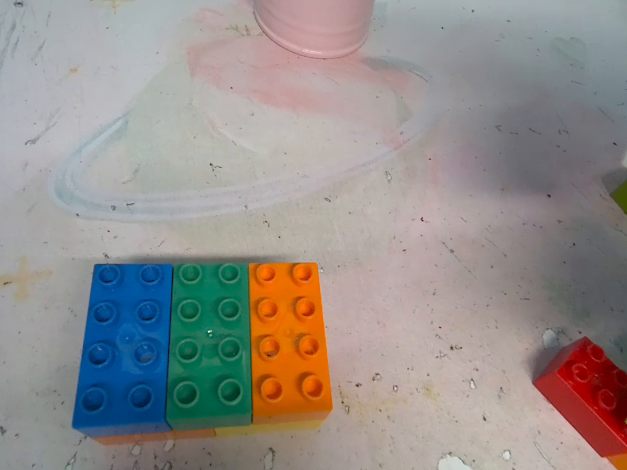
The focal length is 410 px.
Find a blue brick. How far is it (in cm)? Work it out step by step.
Position in the image: (130, 296)
Edge pixels: (121, 434), (123, 264)
Span in pixels = √((123 − 121)² + (434 − 264)²) = 170 px
Actual span ≈ 6.5 cm
Depth = focal length × actual span ÷ span in pixels = 410 × 6.5 ÷ 170 = 15.7 cm
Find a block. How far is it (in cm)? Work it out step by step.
Position in the image: (581, 382)
Edge pixels: (571, 424), (625, 373)
Span in pixels = √((625 − 571)² + (424 − 373)²) = 74 px
Actual span ≈ 3.7 cm
Depth = focal length × actual span ÷ span in pixels = 410 × 3.7 ÷ 74 = 20.5 cm
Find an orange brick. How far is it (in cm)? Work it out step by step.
Position in the image: (287, 324)
Edge pixels: (288, 263), (292, 421)
Span in pixels = √((292 − 288)² + (421 − 263)²) = 158 px
Actual span ≈ 6.4 cm
Depth = focal length × actual span ÷ span in pixels = 410 × 6.4 ÷ 158 = 16.6 cm
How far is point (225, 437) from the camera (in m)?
0.19
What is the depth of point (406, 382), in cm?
21.2
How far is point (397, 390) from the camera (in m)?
0.21
